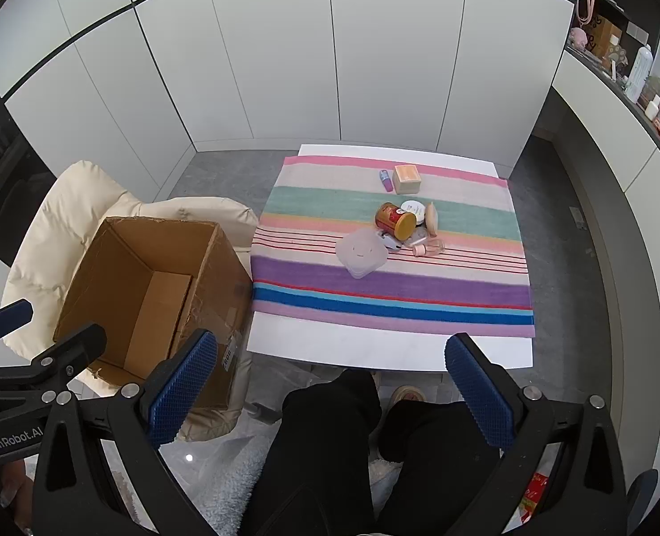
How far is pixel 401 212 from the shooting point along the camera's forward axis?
19.46 inches

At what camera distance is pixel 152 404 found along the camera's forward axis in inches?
2.46

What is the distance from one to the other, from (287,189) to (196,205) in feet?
0.705

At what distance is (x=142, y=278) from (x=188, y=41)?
3.485 feet

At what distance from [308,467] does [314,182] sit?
0.573 metres

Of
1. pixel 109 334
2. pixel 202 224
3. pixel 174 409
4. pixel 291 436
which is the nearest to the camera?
pixel 174 409

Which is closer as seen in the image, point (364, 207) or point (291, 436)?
point (291, 436)

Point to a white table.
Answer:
(372, 347)

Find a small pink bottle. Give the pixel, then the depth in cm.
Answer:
(428,249), 51.9 cm

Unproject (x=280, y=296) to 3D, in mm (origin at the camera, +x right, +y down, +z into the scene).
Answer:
(-92, 54, 507)

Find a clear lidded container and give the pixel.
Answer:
[361, 252]

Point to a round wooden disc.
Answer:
(431, 217)

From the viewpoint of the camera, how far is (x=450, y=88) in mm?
854

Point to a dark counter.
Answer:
(605, 76)

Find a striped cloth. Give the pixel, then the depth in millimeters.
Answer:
[390,285], 503 millimeters

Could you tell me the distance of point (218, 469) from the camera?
366 millimetres

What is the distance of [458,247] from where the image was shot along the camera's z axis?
1.730 ft

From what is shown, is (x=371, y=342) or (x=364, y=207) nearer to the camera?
(x=371, y=342)

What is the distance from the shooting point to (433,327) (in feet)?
1.512

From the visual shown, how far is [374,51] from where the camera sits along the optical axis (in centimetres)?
79.0

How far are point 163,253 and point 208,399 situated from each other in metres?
0.312

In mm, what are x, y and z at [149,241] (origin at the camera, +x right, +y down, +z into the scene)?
(-360, -50, 464)

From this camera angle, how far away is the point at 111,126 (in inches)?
30.63
